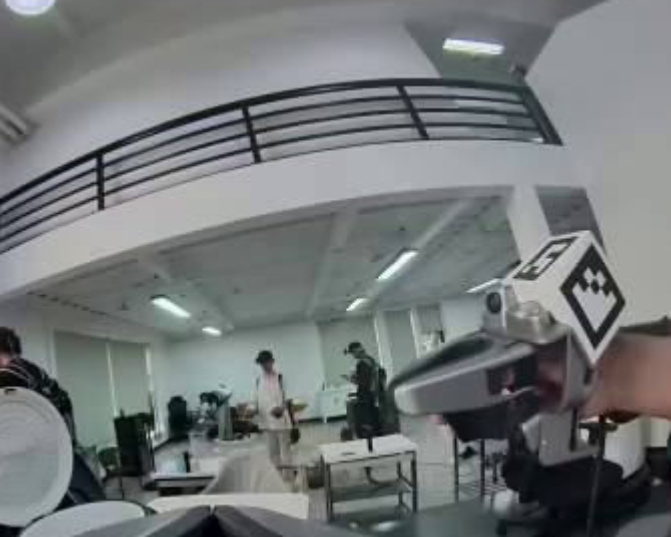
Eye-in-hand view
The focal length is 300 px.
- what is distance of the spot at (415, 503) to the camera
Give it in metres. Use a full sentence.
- Looking through the camera, the spot at (415, 503) is about 1.961 metres away.
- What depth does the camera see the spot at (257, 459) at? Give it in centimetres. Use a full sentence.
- The spot at (257, 459) lies at roughly 127.0 centimetres from the camera.
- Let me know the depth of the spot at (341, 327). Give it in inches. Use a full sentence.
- Looking through the camera, the spot at (341, 327) is about 214.5 inches away.
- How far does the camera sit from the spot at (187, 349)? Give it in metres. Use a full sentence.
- The camera is separated from the spot at (187, 349) by 4.752 metres.
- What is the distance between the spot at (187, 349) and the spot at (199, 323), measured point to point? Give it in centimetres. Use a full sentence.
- The distance of the spot at (187, 349) from the spot at (199, 323) is about 62.7 centimetres.
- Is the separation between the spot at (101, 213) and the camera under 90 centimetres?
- No
